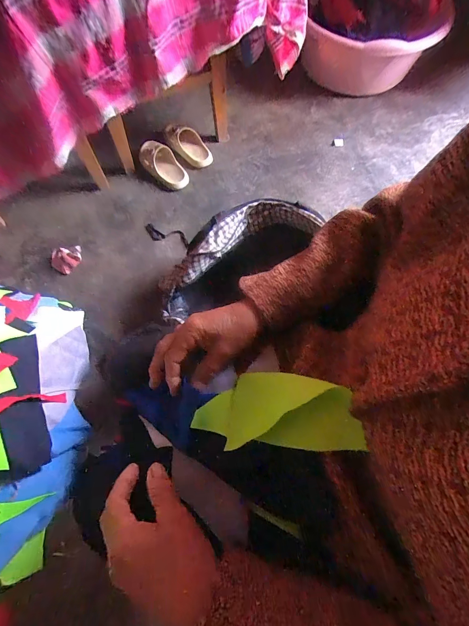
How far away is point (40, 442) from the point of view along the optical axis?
0.343m

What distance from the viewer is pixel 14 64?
59.7 centimetres

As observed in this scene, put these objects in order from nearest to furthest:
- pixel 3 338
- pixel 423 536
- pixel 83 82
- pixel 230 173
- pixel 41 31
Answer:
1. pixel 423 536
2. pixel 3 338
3. pixel 41 31
4. pixel 83 82
5. pixel 230 173

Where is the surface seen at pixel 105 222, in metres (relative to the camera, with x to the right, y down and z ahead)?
(-0.405, -0.283, 0.986)

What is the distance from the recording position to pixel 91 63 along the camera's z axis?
640 mm

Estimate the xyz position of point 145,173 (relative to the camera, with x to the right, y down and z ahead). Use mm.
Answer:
(-295, -459, 1038)

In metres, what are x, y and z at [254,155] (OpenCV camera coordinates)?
(0.064, -0.512, 1.026)

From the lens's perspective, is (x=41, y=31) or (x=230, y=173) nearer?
(x=41, y=31)

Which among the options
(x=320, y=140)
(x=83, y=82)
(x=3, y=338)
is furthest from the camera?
(x=320, y=140)

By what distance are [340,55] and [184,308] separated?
98.4 centimetres

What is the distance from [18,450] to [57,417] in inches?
2.07

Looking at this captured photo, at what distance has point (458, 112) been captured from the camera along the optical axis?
118.9 cm

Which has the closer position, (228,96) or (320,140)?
(228,96)

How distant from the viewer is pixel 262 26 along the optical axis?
0.773 m

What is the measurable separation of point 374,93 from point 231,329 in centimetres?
129.4

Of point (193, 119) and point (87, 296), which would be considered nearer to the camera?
point (87, 296)

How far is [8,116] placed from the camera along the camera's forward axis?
0.724 meters

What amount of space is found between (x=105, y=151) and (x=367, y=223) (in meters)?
0.933

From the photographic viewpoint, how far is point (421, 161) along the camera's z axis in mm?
1093

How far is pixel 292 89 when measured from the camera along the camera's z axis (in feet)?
3.505

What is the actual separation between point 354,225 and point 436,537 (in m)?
0.287

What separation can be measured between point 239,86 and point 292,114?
246 millimetres

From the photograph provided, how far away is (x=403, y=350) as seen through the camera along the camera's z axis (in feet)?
0.648
